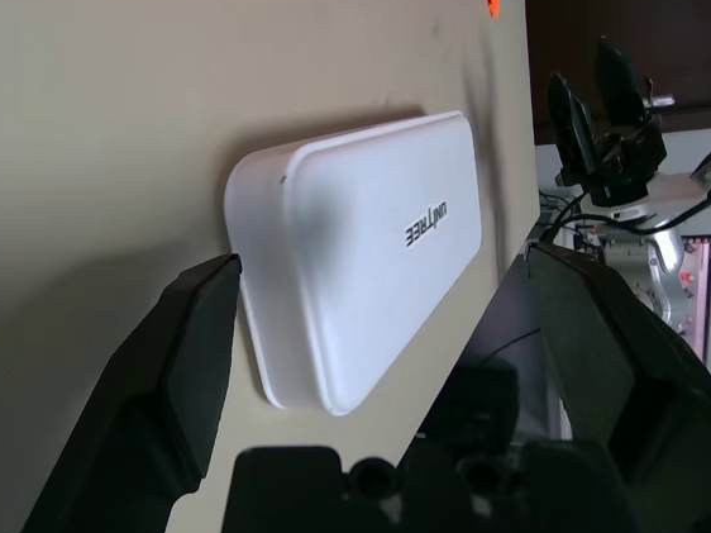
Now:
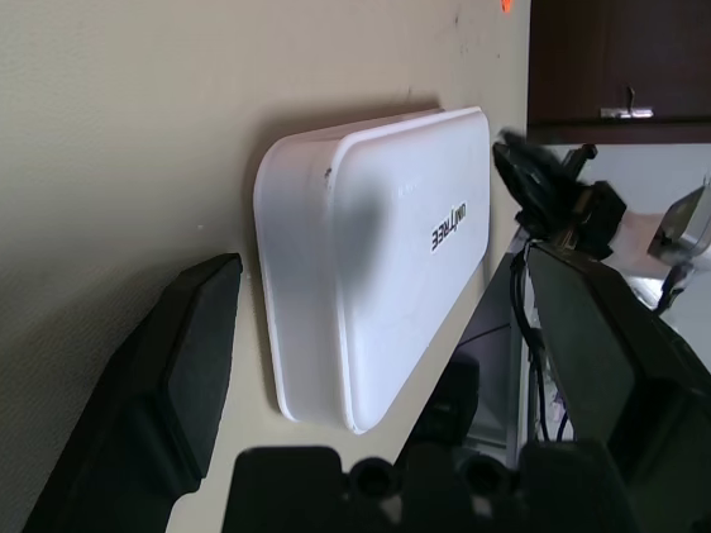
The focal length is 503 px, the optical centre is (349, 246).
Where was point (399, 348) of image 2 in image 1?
[376, 350]
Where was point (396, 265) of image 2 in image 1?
[363, 273]
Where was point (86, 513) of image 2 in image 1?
on the gripper
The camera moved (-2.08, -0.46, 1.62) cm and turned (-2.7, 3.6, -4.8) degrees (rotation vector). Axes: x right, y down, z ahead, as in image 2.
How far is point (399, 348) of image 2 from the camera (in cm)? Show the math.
Same point in image 1: (376, 350)
Lens distortion: small
Corrected for the turn = (376, 350) rotated by (2.7, -3.6, 4.8) degrees = (337, 326)
Shift in x = 337 - 399 = -62 px
Pixels from centre = 337 - 349 = -12 px
Depth = (focal length * move right - pixels from centre * move ahead) / shift = (503 * (-2.08) - (-12) * 1.62) / (-62) = (-1046.24 - (-19.44)) / (-62) = -1026.8 / (-62) = 16.6 cm
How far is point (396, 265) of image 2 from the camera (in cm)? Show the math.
Same point in image 1: (363, 273)
Lens distortion: small
Corrected for the turn = (363, 273) rotated by (2.7, -3.6, 4.8) degrees = (330, 249)
Shift in x = 330 - 396 = -66 px
Pixels from centre = 330 - 349 = -19 px
Depth = (focal length * move right - pixels from centre * move ahead) / shift = (503 * (-2.08) - (-19) * 1.62) / (-66) = (-1046.24 - (-30.78)) / (-66) = -1015.46 / (-66) = 15.4 cm
